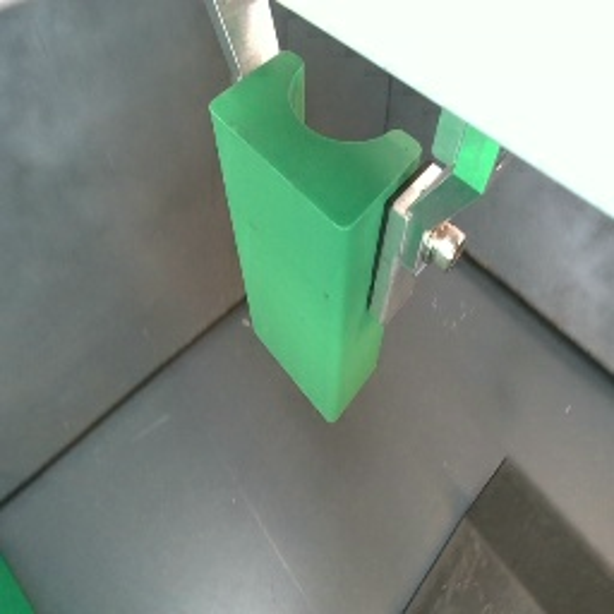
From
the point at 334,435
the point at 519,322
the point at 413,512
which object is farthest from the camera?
the point at 519,322

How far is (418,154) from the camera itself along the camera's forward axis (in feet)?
0.38

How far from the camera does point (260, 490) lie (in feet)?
0.85

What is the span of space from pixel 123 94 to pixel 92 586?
251mm

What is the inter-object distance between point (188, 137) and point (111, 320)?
4.74 inches

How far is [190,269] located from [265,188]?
0.20 metres

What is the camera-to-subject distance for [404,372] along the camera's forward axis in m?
0.30

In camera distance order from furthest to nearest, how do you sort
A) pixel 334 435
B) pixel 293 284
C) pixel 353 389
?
pixel 334 435
pixel 353 389
pixel 293 284

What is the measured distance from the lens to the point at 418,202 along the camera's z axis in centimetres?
10.6

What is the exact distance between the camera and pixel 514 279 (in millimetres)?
318

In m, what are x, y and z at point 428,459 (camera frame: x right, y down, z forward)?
(0.091, 0.080, 0.266)

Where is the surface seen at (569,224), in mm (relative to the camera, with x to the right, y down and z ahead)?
(216, -51, 298)

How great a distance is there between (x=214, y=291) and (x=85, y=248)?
0.318ft

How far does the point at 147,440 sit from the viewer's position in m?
0.28

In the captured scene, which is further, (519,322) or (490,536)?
(519,322)

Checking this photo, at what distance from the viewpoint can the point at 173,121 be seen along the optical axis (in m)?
0.29

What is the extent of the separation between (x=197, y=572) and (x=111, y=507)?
71 mm

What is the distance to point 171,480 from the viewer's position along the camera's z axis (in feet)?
0.86

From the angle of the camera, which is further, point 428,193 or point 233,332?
point 233,332

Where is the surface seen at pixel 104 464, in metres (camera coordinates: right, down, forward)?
(-0.141, 0.084, 0.268)

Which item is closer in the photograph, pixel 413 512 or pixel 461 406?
pixel 413 512

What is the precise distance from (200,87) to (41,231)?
141 mm

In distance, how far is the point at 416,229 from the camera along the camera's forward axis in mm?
109
